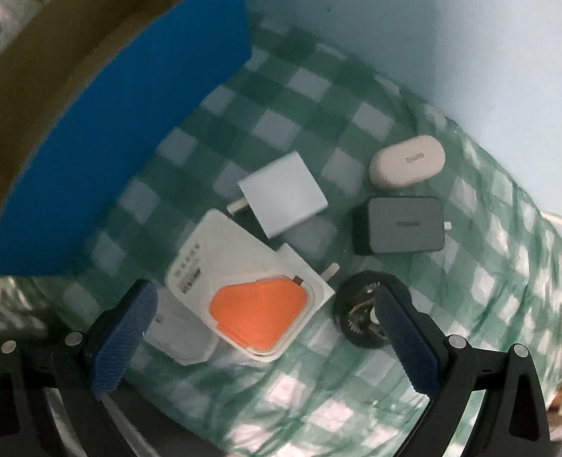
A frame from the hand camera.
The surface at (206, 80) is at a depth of 20cm.
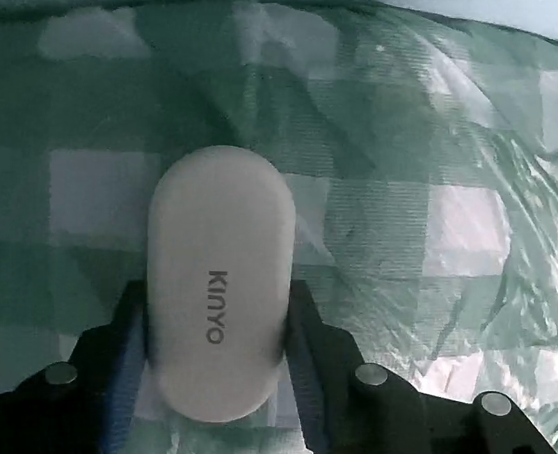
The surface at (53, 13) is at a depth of 11cm.
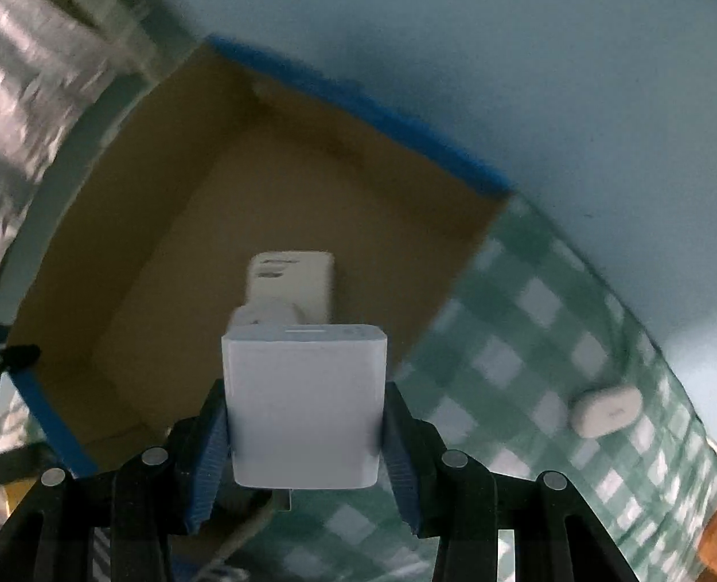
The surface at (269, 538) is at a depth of 25cm.
